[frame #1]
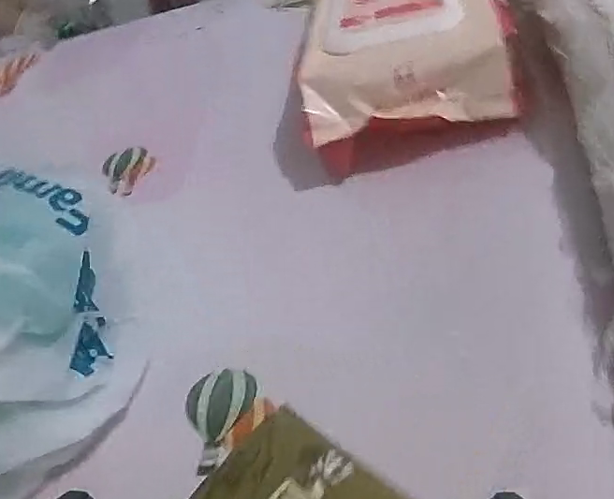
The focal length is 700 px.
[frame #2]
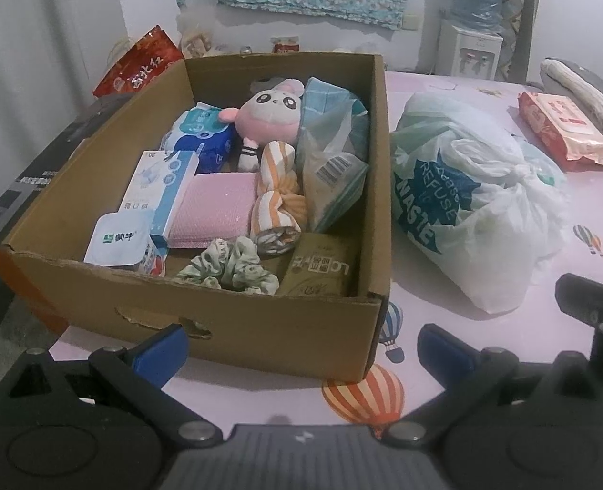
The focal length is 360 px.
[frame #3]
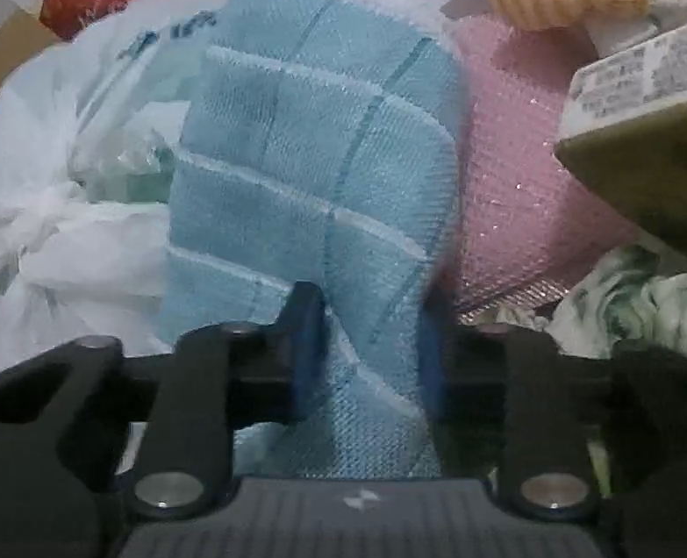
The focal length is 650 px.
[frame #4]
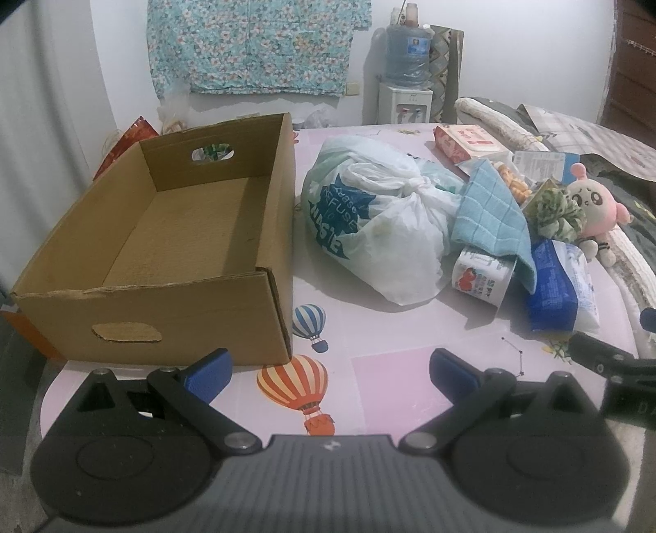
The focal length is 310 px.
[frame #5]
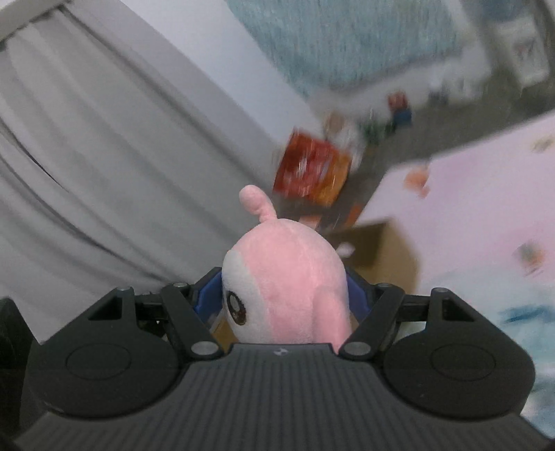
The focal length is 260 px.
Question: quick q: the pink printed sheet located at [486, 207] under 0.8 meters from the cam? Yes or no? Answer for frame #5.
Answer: yes

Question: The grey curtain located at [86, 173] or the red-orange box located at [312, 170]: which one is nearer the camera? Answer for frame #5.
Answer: the grey curtain

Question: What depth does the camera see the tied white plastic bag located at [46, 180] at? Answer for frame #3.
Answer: 0.237 meters

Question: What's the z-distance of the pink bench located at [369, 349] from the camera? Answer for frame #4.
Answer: 0.271 meters

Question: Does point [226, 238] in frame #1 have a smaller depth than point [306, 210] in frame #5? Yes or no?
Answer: yes

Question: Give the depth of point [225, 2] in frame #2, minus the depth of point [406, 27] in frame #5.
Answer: 0.477 meters

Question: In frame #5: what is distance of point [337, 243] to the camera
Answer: 0.425 meters

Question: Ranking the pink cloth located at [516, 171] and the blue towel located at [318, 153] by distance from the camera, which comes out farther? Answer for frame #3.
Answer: the pink cloth

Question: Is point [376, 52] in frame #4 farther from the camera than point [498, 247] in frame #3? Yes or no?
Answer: yes

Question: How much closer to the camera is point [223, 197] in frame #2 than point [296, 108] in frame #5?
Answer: 1.303 meters

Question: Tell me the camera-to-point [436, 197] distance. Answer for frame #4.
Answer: 0.300 meters

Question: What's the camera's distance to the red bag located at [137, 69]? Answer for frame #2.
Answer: 1.262 meters

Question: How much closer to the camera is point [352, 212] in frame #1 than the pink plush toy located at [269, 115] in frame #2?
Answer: 0.097 meters

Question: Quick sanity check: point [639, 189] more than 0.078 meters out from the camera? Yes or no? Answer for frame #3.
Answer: yes

